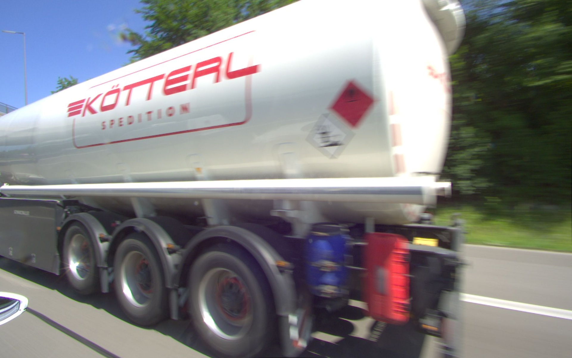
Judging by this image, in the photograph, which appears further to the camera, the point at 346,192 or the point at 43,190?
the point at 43,190

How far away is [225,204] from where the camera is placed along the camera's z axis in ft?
9.52

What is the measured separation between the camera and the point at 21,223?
484cm

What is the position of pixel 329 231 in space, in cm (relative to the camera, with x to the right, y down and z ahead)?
(60, 62, 401)

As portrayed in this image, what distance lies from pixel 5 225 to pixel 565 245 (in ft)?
40.9

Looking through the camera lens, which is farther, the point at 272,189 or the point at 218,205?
the point at 218,205

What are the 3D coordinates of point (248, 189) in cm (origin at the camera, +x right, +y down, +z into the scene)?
(-30, 4, 235)

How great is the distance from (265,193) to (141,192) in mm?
1705

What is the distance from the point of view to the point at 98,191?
3.72 m

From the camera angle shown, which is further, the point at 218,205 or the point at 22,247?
the point at 22,247

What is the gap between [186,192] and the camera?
9.23 ft

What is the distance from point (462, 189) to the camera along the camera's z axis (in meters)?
1.66

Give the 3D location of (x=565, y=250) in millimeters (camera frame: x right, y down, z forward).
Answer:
(6656, 1510, 6963)

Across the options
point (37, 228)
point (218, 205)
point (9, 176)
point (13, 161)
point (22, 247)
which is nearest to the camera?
point (218, 205)

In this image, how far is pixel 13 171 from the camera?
6.10m

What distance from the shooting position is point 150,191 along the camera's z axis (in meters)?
3.12

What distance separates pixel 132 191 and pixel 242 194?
1.61m

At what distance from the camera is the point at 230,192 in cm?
251

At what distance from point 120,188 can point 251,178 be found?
1842 millimetres

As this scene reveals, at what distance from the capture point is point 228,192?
99.7 inches

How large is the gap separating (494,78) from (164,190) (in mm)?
2855

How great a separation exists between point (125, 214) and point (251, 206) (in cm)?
243

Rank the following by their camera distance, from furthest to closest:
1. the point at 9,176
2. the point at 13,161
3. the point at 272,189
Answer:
the point at 9,176, the point at 13,161, the point at 272,189
